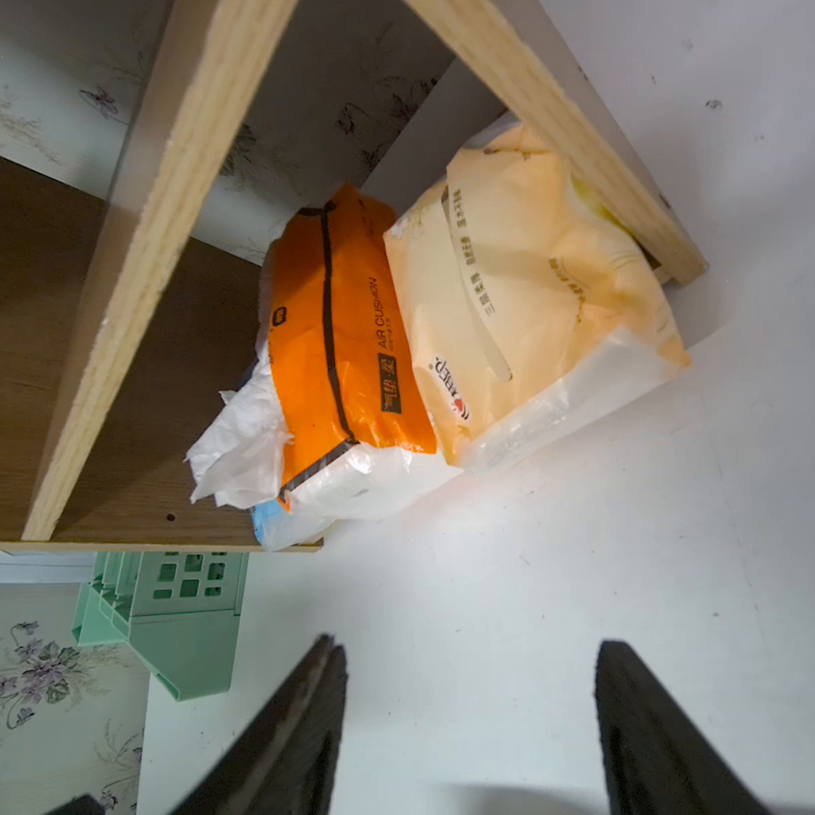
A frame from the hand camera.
Suppose the picture is mirrored top-to-bottom. Is the pale-yellow plastic-wrapped tissue pack near column 531, row 295 then to the right or left of the orange plastic-wrapped tissue pack near column 348, row 339?
1. right
2. left
1

Looking at this photo directly, which side of the picture is the pale-yellow plastic-wrapped tissue pack near column 531, row 295 on, right or left?
1. left
2. right
2

Should the gripper head right in the camera's view if it wants to get sideways closer to the orange plastic-wrapped tissue pack near column 348, row 339?
1. no
2. yes
1

